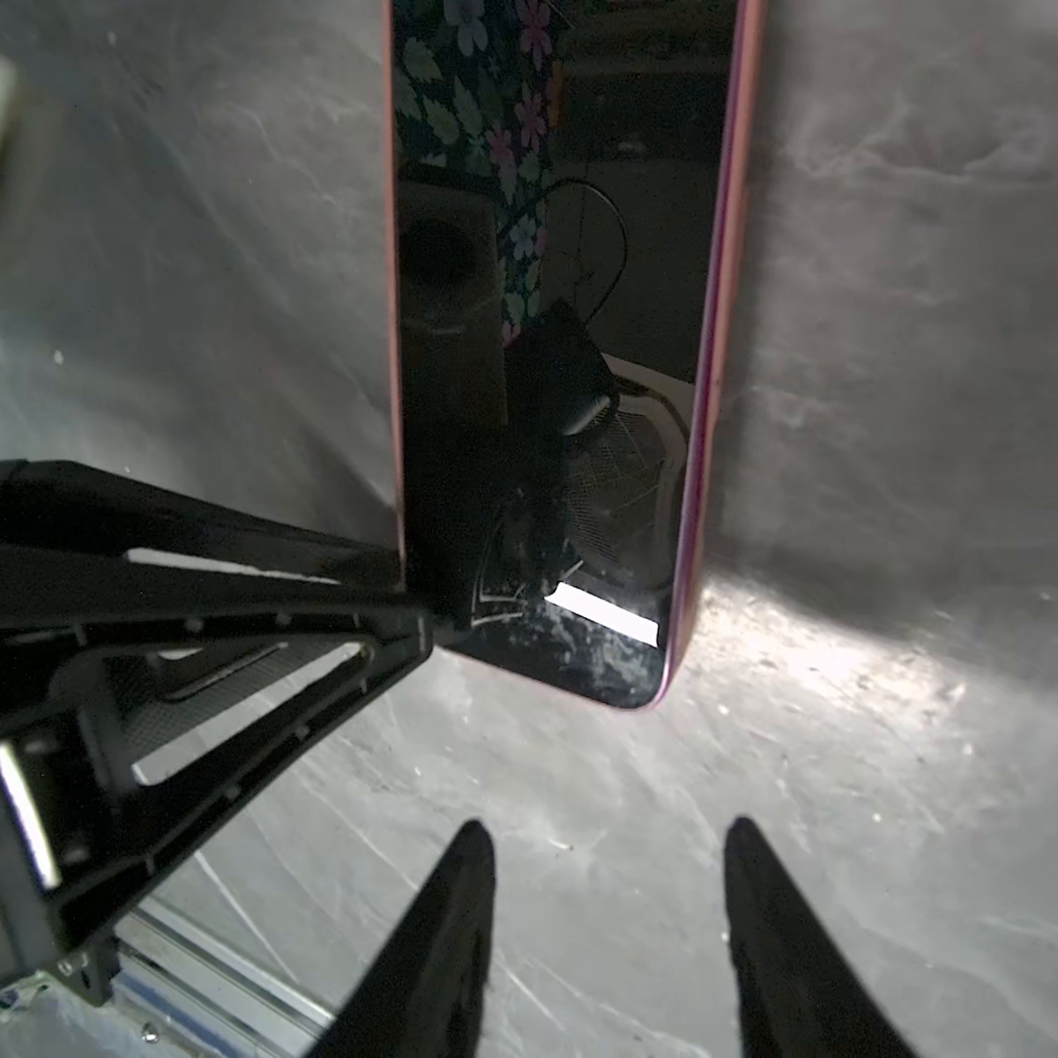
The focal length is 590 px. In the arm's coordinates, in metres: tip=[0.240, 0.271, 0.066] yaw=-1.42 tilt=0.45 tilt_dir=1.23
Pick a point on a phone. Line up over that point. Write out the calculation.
Phone: pixel (572, 112)
Going straight down, the gripper lands at: (683, 675)
Gap right in the image ≈ -0.021 m
Gap up in the image ≈ 0.111 m
Image right, in the arm's axes = (cos(yaw), sin(yaw)) = (cos(-1.42), sin(-1.42)) = (0.150, -0.989)
Image up, in the arm's axes = (-sin(yaw), cos(yaw)) = (0.989, 0.150)
Move = gap right * image right + gap up * image up = -0.021 * (0.150, -0.989) + 0.111 * (0.989, 0.150) = (0.107, 0.037) m
New position = tip + move = (0.240, 0.271) + (0.107, 0.037) = (0.347, 0.308) m
Distance to move = sqrt(0.107^2 + 0.037^2) = 0.113 m
Lined up already (within 0.02 m)? 0.113 >= 0.02, so no
